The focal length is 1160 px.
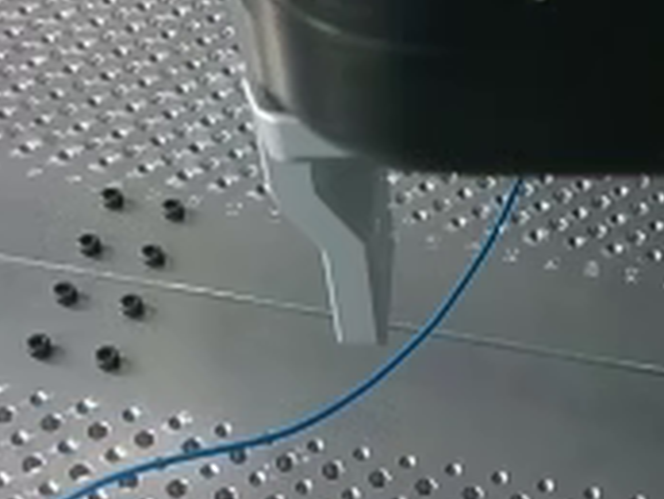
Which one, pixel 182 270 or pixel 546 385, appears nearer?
pixel 546 385

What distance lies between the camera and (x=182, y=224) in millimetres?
583

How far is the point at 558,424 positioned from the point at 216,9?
1.067ft

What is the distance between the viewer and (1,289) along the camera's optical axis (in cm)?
55.8

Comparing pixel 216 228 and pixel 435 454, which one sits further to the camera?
pixel 216 228

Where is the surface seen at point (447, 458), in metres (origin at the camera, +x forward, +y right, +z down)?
(0.496, 0.049, 0.090)

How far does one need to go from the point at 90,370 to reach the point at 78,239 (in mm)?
74

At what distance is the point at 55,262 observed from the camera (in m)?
0.568

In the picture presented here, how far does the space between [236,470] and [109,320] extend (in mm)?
99

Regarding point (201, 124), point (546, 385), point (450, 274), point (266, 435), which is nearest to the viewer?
point (266, 435)

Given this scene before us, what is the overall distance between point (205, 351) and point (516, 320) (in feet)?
0.469

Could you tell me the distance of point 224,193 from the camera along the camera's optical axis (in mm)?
595

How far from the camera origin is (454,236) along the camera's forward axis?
1.892 feet

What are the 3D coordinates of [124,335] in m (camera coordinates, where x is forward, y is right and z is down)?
(0.541, -0.092, 0.039)

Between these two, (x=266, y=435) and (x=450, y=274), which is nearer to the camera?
(x=266, y=435)

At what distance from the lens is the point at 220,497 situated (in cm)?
48.8

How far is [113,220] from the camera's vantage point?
58.4 centimetres

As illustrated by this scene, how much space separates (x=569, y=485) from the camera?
487mm

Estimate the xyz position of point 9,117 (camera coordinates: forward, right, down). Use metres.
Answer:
(0.630, -0.163, -0.068)

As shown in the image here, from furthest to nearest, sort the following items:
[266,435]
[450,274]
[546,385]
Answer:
[450,274]
[546,385]
[266,435]

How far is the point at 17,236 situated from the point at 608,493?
301mm

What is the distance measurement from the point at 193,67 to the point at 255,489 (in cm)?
26.3

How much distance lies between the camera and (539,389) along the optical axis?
51.8 centimetres
